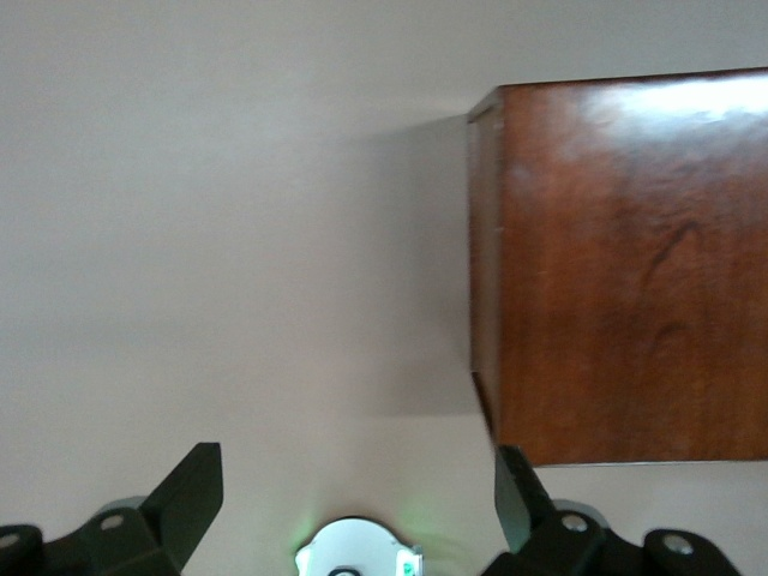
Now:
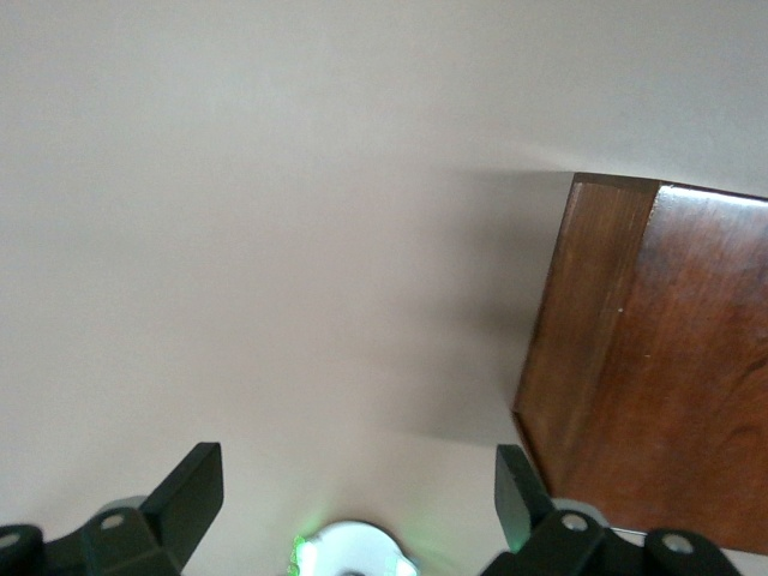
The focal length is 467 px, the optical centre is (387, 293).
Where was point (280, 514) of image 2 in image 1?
[271, 523]
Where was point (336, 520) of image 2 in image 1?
[328, 519]
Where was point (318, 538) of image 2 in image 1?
[312, 541]
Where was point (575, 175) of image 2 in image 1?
[467, 116]
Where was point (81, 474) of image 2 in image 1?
[76, 518]
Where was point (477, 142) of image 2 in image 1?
[364, 108]
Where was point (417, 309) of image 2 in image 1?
[350, 287]
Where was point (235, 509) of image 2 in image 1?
[228, 526]
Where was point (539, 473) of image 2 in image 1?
[488, 425]
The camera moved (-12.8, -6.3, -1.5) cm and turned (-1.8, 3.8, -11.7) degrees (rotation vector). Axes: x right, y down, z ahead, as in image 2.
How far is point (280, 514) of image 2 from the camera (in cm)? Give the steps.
In image 1: (271, 523)
Lens distortion: small
With the camera's turn undone = (271, 523) rotated by (1.8, -3.8, 11.7) degrees = (196, 478)
Parallax in x = 196 - 280 = -84 px
Pixels from centre = 196 - 387 = -191 px
Depth = (focal length × move right - pixels from centre × move ahead) / parallax = (467 × (-12.8) - (-191) × (-1.5)) / (-84) = (-5977.6 - 286.5) / (-84) = -6264.1 / (-84) = 74.6 cm
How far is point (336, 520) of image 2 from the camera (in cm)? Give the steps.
In image 1: (328, 519)
Lens distortion: small
With the camera's turn undone = (328, 519) rotated by (1.8, -3.8, 11.7) degrees = (254, 485)
Parallax in x = 254 - 336 = -82 px
Pixels from centre = 254 - 387 = -133 px
Depth = (focal length × move right - pixels from centre × move ahead) / parallax = (467 × (-12.8) - (-133) × (-1.5)) / (-82) = (-5977.6 - 199.5) / (-82) = -6177.1 / (-82) = 75.3 cm
